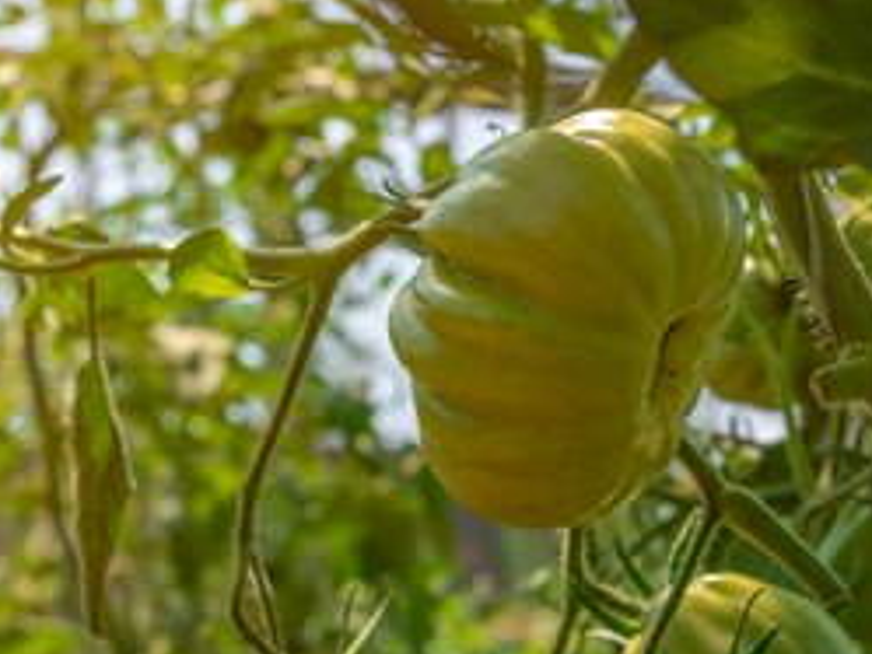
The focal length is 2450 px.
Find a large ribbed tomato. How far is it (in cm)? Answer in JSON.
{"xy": [565, 313], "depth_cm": 52.4}
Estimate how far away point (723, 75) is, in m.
0.462
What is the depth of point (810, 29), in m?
0.454
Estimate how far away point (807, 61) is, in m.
0.456
